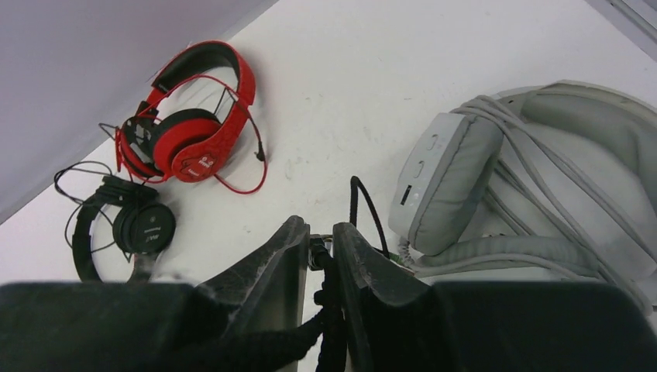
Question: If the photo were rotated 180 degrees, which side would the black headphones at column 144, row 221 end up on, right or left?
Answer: Right.

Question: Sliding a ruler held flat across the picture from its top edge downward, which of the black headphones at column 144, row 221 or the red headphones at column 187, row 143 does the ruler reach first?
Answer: The red headphones.

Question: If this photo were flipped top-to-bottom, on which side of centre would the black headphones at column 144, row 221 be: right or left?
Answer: Left.

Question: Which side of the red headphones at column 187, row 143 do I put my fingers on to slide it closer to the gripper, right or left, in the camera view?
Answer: Left.

